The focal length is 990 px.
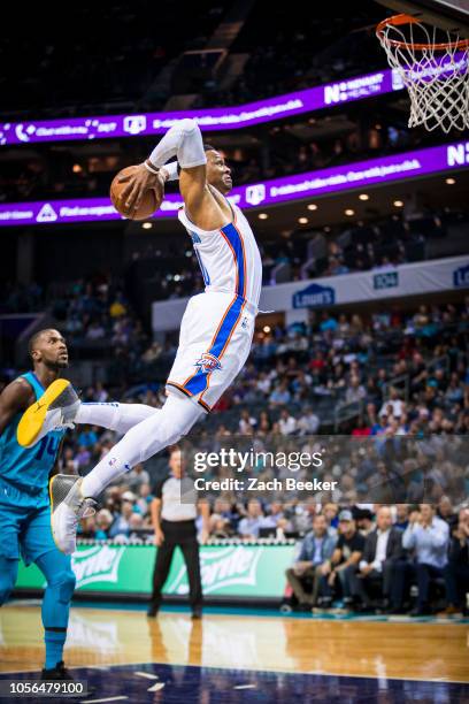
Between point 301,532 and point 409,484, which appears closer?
point 409,484

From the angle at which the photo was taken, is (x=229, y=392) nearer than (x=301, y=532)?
No

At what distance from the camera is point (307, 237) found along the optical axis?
99.0 ft

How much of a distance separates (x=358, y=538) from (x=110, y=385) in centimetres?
1458

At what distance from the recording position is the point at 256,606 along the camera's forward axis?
1512cm

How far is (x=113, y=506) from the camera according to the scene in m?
16.5

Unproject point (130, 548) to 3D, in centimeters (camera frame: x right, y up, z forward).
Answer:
(-167, -315, 1595)

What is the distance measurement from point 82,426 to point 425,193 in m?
12.7

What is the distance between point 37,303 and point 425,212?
14.3 m

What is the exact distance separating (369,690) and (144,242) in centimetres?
3115

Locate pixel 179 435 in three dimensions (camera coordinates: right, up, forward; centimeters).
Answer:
(-30, -46, 544)

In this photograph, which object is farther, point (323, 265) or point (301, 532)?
point (323, 265)

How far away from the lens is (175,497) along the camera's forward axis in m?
13.4

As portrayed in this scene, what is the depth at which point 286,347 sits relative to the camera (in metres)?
25.1

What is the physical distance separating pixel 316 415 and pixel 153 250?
1611cm

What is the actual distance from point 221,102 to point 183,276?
19.9 ft

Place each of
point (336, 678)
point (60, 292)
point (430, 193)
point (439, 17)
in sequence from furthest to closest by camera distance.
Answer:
point (60, 292), point (430, 193), point (336, 678), point (439, 17)

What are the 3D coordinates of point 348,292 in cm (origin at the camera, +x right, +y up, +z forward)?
(309, 160, 2675)

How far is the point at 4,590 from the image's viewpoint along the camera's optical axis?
7.02 metres

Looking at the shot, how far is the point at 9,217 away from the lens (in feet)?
110

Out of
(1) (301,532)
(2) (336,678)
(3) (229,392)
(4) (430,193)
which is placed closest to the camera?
(2) (336,678)

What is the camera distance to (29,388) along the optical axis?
273 inches

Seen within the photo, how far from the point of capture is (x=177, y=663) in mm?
9070
